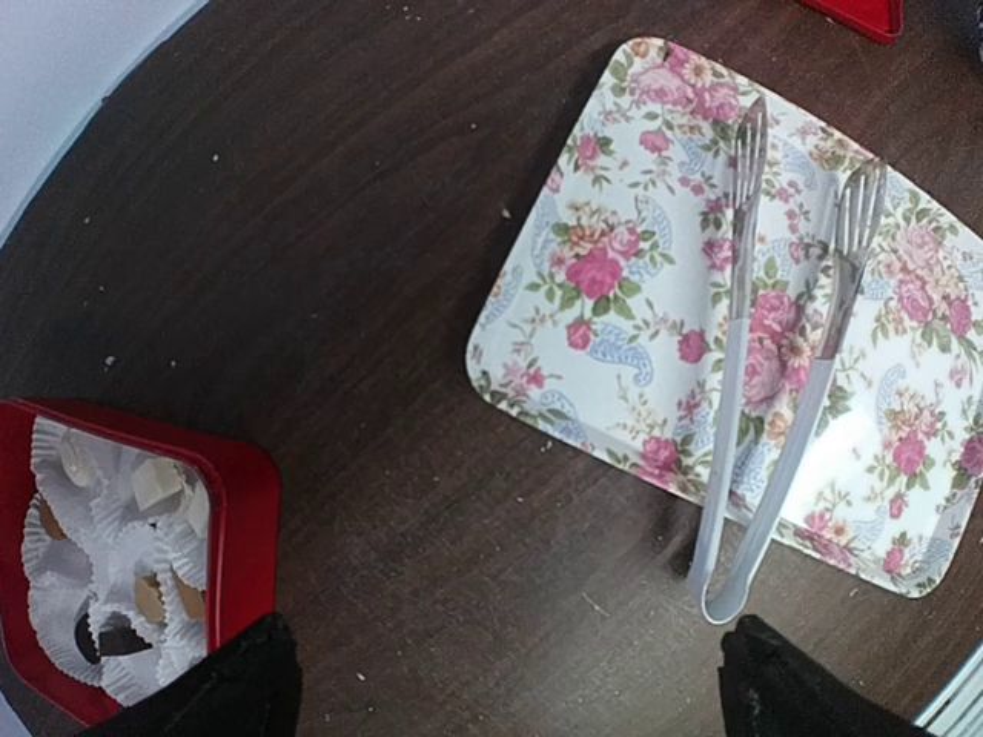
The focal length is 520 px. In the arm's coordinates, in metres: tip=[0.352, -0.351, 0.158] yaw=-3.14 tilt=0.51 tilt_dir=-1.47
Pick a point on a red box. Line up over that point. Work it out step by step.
Red box: at (240, 475)
Spot straight below the gripper: (527, 521)
Offset right in the image ~ -0.128 m
Offset up in the image ~ 0.021 m
Image right, in the arm's axes = (cos(yaw), sin(yaw)) = (cos(-3.14), sin(-3.14)) = (-1.000, -0.002)
Image up, in the arm's axes = (-sin(yaw), cos(yaw)) = (0.002, -1.000)
Move = offset right * image right + offset up * image up = -0.128 * (-1.000, -0.002) + 0.021 * (0.002, -1.000) = (0.128, -0.021) m
Goal = tip + move = (0.352, -0.351) + (0.128, -0.021) = (0.480, -0.372) m
Distance to move = sqrt(0.128**2 + (-0.021)**2) = 0.130 m
Already lined up (within 0.02 m)? 0.130 >= 0.02, so no
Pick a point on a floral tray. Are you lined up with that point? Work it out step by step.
Floral tray: at (599, 337)
Spot straight below the gripper: (527, 521)
Offset right in the image ~ 0.033 m
Offset up in the image ~ 0.086 m
Image right, in the arm's axes = (cos(yaw), sin(yaw)) = (cos(-3.14), sin(-3.14)) = (-1.000, -0.002)
Image up, in the arm's axes = (-sin(yaw), cos(yaw)) = (0.002, -1.000)
Move = offset right * image right + offset up * image up = 0.033 * (-1.000, -0.002) + 0.086 * (0.002, -1.000) = (-0.033, -0.086) m
Goal = tip + move = (0.352, -0.351) + (-0.033, -0.086) = (0.319, -0.437) m
Distance to move = sqrt((-0.033)**2 + (-0.086)**2) = 0.092 m
Lined up (within 0.02 m)? 0.092 >= 0.02, so no
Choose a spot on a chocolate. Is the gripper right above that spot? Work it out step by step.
Chocolate: at (83, 636)
Spot straight below the gripper: (527, 521)
Offset right in the image ~ -0.277 m
Offset up in the image ~ -0.098 m
Image right, in the arm's axes = (cos(yaw), sin(yaw)) = (cos(-3.14), sin(-3.14)) = (-1.000, -0.002)
Image up, in the arm's axes = (-sin(yaw), cos(yaw)) = (0.002, -1.000)
Move = offset right * image right + offset up * image up = -0.277 * (-1.000, -0.002) + (-0.098) * (0.002, -1.000) = (0.277, 0.099) m
Goal = tip + move = (0.352, -0.351) + (0.277, 0.099) = (0.629, -0.252) m
Distance to move = sqrt(0.277**2 + 0.099**2) = 0.294 m
Lined up (within 0.02 m)? 0.294 >= 0.02, so no
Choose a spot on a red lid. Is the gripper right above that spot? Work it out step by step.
Red lid: at (879, 19)
Spot straight below the gripper: (527, 521)
Offset right in the image ~ 0.251 m
Offset up in the image ~ 0.320 m
Image right, in the arm's axes = (cos(yaw), sin(yaw)) = (cos(-3.14), sin(-3.14)) = (-1.000, -0.002)
Image up, in the arm's axes = (-sin(yaw), cos(yaw)) = (0.002, -1.000)
Move = offset right * image right + offset up * image up = 0.251 * (-1.000, -0.002) + 0.320 * (0.002, -1.000) = (-0.250, -0.321) m
Goal = tip + move = (0.352, -0.351) + (-0.250, -0.321) = (0.102, -0.672) m
Distance to move = sqrt((-0.250)**2 + (-0.321)**2) = 0.407 m
Lined up (within 0.02 m)? 0.407 >= 0.02, so no
